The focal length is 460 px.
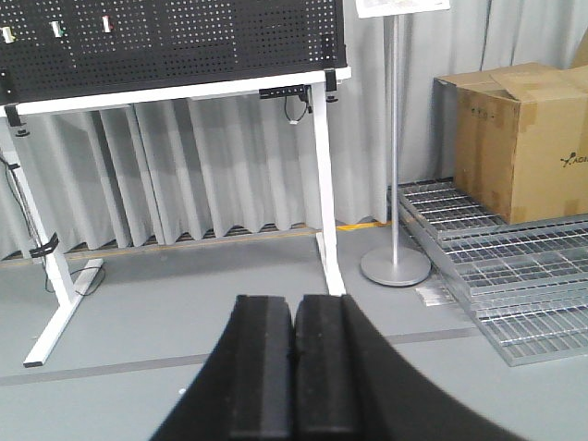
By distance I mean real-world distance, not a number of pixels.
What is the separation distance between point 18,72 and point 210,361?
4.617 ft

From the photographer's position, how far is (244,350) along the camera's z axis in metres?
0.095

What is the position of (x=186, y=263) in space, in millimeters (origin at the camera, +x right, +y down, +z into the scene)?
(-487, 192, 2074)

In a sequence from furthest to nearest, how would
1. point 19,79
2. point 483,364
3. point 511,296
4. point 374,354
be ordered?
point 511,296, point 483,364, point 19,79, point 374,354

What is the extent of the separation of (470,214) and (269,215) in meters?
0.919

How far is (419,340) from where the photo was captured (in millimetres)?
1480

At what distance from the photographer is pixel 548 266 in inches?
63.17

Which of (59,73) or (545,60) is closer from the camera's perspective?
(59,73)

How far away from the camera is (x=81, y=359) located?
60.87 inches

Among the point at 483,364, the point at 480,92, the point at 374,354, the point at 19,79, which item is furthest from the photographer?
the point at 480,92

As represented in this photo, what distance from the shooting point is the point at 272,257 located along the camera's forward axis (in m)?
2.052

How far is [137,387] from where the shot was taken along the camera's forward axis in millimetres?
1401

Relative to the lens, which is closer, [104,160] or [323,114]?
[323,114]

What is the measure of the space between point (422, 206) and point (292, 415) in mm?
1929

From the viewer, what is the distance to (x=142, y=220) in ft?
7.149

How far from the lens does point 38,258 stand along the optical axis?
1.692 m

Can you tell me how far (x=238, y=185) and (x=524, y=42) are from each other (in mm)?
1452

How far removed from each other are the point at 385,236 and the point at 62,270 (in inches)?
53.60

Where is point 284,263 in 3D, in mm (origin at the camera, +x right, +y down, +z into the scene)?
(-42, 185, 1994)

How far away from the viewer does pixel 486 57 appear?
2091 mm

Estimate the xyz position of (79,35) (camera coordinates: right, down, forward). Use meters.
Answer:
(-0.566, -0.489, 1.198)

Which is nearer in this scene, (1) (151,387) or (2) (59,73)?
(2) (59,73)

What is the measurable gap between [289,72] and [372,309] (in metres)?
0.871
